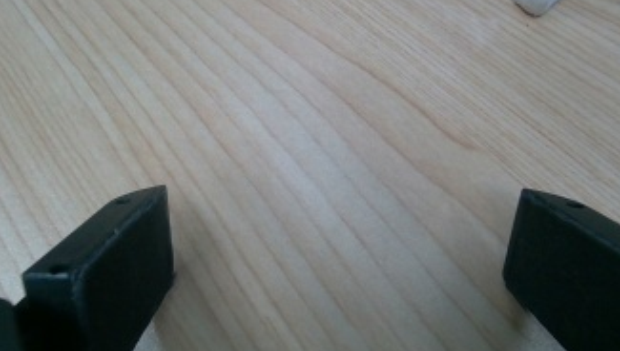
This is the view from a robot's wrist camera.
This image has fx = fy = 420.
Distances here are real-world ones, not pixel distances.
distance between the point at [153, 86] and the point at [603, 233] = 119 mm
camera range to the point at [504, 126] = 123 mm
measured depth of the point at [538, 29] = 143 mm
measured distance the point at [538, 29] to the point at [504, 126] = 45 mm
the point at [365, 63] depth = 134 mm
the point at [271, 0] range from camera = 148 mm
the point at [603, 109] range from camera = 127 mm
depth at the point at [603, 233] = 67 mm
